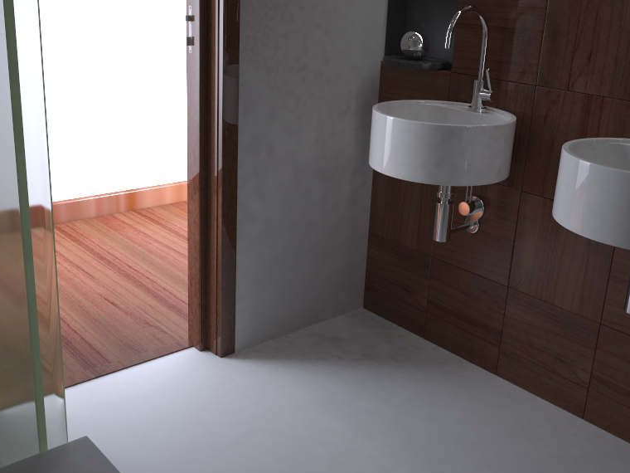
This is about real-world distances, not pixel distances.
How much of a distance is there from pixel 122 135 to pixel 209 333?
64.1 inches

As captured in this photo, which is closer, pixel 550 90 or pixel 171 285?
pixel 550 90

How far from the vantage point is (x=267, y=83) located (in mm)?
2268

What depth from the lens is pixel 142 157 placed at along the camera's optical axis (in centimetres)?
384

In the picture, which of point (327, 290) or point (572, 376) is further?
point (327, 290)

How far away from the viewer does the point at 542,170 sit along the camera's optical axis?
2.16 metres

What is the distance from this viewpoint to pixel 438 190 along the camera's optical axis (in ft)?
7.40

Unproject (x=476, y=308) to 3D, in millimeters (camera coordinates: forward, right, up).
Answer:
(2451, 536, -238)

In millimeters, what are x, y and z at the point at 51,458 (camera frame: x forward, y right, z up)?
(1226, -434, -365)

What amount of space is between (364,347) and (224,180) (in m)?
0.79

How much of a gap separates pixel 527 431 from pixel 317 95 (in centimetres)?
122

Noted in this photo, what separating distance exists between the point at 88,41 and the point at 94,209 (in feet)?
2.73

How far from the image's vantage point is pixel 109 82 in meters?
3.60

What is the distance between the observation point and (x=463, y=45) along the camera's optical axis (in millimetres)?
2283

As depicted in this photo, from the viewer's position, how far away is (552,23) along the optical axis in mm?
2042

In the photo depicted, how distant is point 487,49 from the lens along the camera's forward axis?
2.17m

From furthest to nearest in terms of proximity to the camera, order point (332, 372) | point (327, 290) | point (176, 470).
point (327, 290) > point (332, 372) > point (176, 470)

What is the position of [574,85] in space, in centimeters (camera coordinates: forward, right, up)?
(203, 72, 42)

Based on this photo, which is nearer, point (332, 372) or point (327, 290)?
point (332, 372)

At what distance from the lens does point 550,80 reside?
2.08m

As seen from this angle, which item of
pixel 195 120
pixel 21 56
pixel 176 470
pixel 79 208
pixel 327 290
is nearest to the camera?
pixel 21 56

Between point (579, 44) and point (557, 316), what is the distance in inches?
31.4

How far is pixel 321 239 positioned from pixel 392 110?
1.89ft
